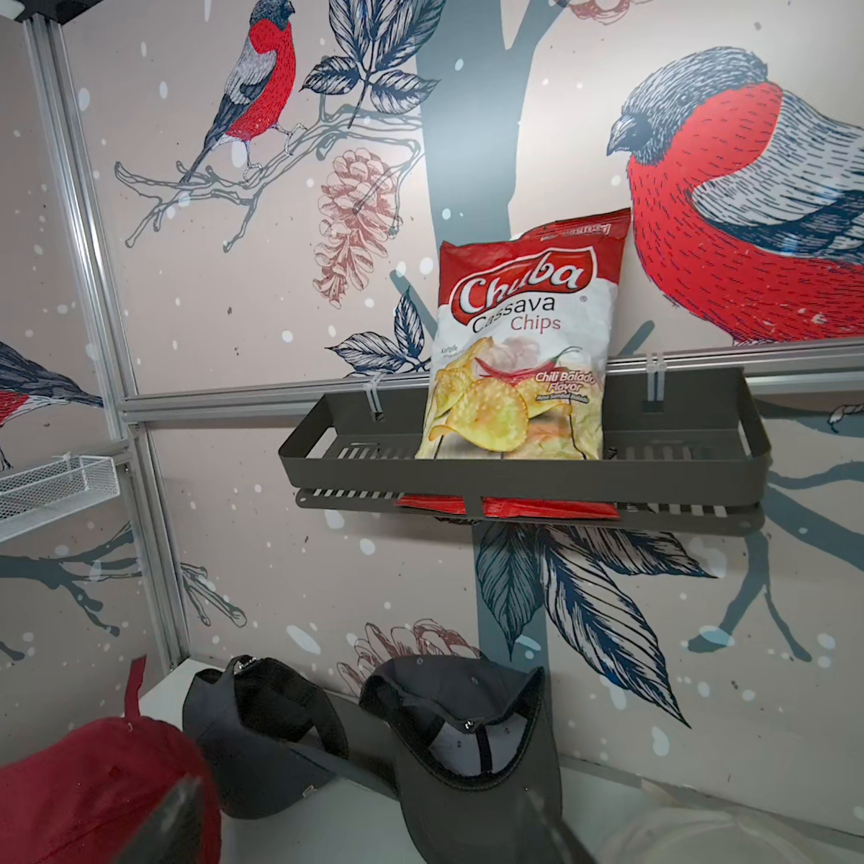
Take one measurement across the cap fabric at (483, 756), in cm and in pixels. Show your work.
Real size ≈ 16.5 cm
Edges: (393, 768), (555, 747)
Size in the image = √((555 − 393)² + (768 − 747)²) = 163 px
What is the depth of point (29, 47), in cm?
68.6
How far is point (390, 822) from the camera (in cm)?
51.5
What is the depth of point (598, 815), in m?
0.496
